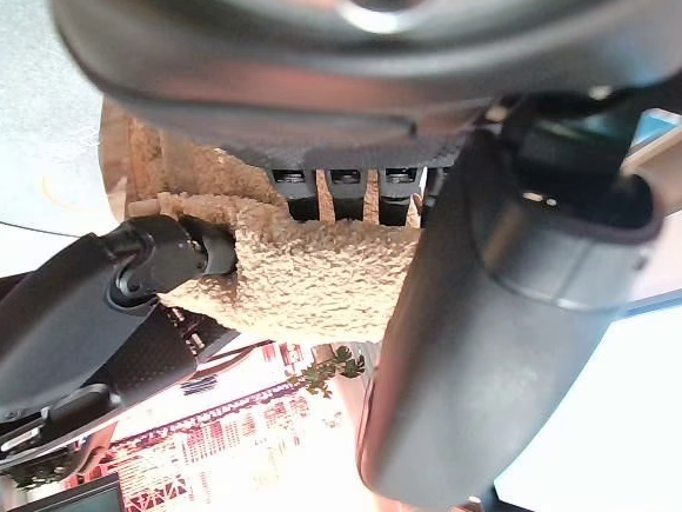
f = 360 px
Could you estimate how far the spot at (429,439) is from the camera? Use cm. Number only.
7.8
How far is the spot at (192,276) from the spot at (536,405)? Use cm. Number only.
14.3
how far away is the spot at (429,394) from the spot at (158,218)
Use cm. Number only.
13.9
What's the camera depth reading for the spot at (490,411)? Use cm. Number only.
6.8
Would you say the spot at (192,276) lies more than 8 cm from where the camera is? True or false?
true
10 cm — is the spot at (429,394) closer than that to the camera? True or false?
true
